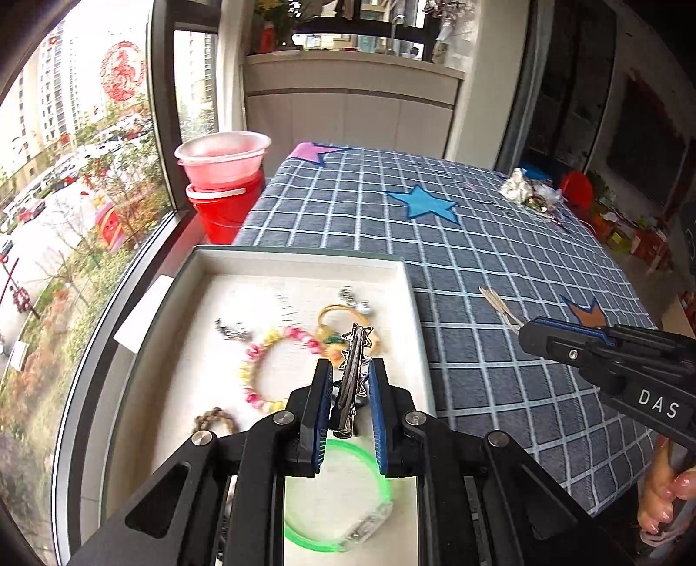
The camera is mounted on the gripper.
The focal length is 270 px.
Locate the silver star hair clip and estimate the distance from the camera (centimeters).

column 354, row 362, 13 cm

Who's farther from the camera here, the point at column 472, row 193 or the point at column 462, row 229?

The point at column 472, row 193.

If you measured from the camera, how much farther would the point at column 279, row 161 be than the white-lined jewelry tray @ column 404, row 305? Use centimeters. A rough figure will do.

114 cm.

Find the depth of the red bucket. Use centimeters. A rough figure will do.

95 cm.

